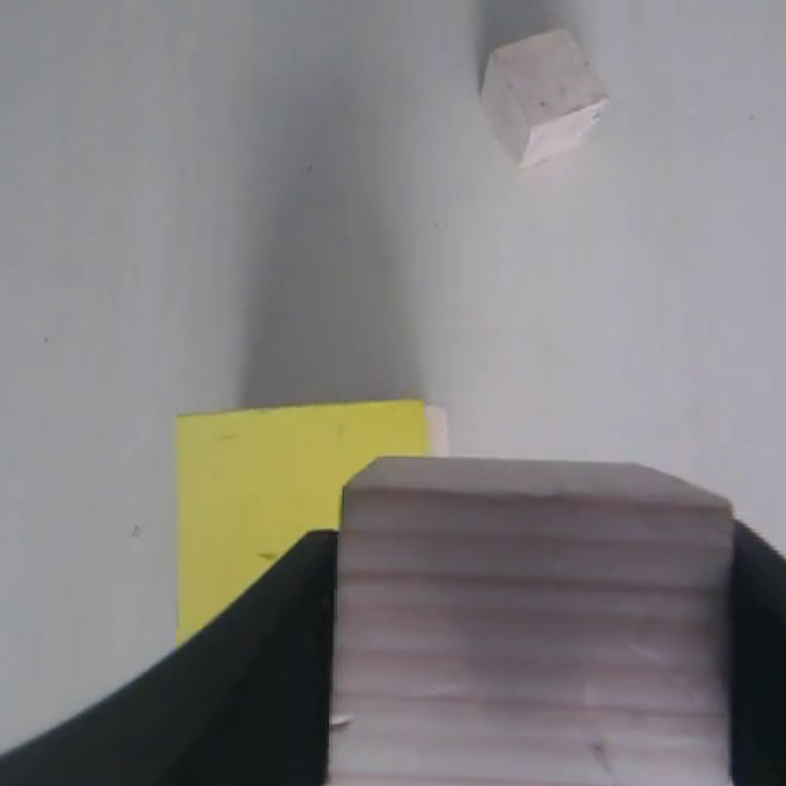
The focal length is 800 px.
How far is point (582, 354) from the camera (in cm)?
37.1
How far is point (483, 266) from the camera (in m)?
0.374
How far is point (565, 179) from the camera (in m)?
0.393
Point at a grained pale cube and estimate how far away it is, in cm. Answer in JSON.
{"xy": [542, 97], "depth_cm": 35.6}
